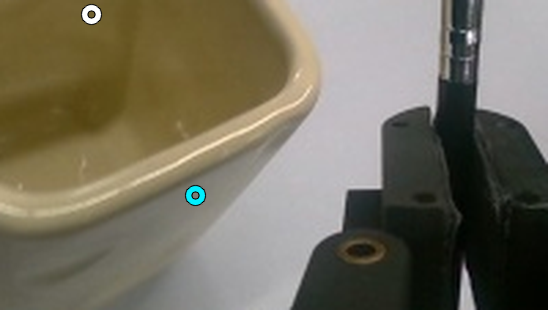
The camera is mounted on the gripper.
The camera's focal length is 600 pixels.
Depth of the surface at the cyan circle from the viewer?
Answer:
5.4 inches.
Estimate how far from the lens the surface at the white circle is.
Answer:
7.3 inches.
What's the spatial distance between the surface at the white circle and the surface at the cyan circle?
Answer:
3.0 inches.
